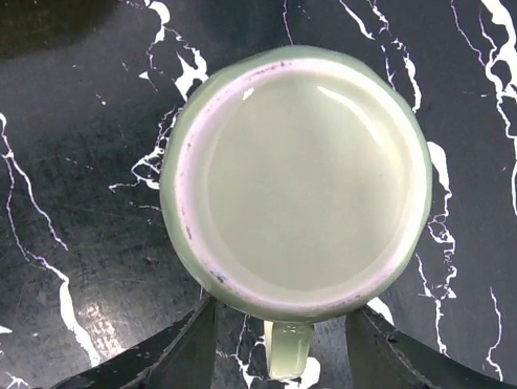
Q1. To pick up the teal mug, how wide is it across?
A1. ~7.6cm

